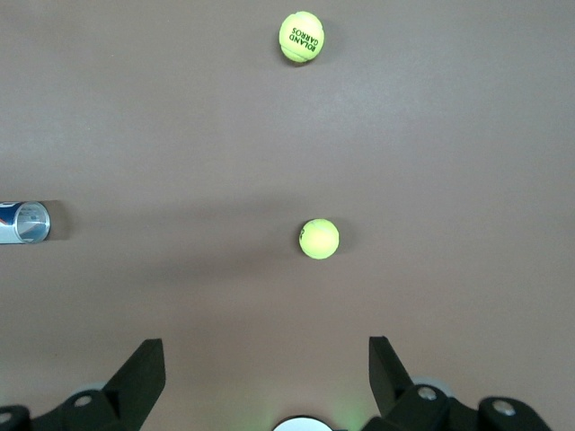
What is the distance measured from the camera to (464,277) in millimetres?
631

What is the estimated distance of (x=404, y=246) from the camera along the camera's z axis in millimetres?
624

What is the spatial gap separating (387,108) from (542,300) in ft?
1.49

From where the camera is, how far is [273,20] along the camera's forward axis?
0.56 metres

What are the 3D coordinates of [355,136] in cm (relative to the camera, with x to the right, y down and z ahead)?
(11.1, -13.5, 58.8)

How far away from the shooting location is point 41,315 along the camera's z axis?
26.74 inches

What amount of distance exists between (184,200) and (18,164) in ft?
1.00

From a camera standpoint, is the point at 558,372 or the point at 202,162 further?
the point at 558,372

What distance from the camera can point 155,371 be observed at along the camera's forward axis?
0.462ft

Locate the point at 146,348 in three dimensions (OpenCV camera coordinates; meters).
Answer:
(-0.056, 0.051, 0.135)

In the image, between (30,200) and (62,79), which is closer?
(62,79)

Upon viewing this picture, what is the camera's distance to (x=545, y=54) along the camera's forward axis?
55.0 cm

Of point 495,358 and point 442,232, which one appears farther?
point 495,358

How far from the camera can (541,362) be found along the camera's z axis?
25.99 inches

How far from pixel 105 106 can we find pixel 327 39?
15.38 inches

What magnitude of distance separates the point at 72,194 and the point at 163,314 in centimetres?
27.8

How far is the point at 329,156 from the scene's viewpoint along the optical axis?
1.955ft

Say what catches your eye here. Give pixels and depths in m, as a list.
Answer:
- silver-and-blue ball can [24, 223]: 0.574 m
